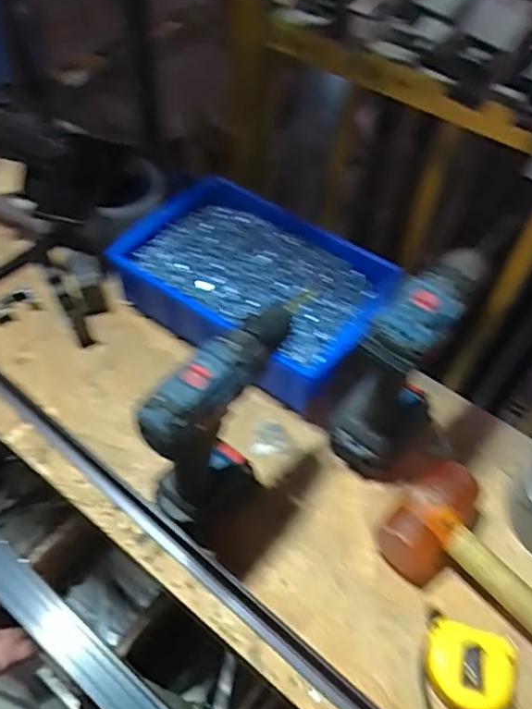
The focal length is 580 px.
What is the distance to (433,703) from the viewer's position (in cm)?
49.2

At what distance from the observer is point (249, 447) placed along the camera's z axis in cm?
62.8

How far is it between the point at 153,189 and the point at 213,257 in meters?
0.133

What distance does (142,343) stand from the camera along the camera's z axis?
714 mm

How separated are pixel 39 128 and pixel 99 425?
0.508 meters

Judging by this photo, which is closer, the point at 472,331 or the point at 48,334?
the point at 48,334

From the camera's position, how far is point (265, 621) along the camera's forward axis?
0.513 m

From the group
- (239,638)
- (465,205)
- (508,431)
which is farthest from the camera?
(465,205)

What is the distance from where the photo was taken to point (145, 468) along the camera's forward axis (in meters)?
0.606

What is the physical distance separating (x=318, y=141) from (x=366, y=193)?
126 millimetres

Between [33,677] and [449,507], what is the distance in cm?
102.1

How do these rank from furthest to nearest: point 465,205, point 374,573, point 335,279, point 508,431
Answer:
point 465,205 → point 335,279 → point 508,431 → point 374,573

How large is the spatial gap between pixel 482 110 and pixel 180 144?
1.837ft

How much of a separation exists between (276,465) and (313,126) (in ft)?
1.869

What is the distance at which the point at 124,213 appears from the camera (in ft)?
2.415

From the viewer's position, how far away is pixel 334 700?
48.6 cm

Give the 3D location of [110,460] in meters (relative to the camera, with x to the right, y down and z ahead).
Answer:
(-0.164, 0.112, 0.608)

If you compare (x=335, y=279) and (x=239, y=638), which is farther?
(x=335, y=279)

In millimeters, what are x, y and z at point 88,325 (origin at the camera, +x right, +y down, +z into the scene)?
(-219, -35, 710)

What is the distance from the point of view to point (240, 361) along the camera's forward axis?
0.433 metres

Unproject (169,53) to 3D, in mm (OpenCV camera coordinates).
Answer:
(-196, -613, 1172)

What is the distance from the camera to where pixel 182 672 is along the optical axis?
1127mm
